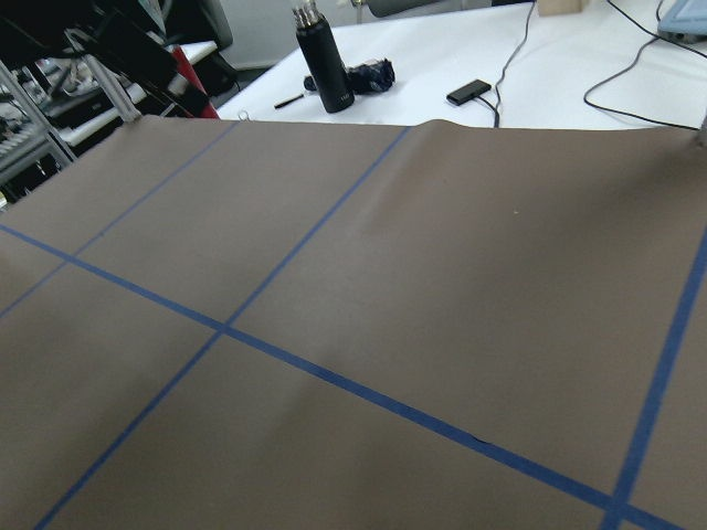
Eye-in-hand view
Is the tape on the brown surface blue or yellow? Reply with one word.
Blue

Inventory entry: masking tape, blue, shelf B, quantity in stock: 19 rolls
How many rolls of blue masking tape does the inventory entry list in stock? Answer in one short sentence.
The entry lists 19 rolls in stock.

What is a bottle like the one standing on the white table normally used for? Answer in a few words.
Holding drinks

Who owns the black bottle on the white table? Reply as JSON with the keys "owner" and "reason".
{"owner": null, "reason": "The photo can't show who owns the bottle."}

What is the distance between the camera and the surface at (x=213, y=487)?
411 millimeters, roughly.

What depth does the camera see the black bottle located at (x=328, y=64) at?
It's 860 millimeters away.

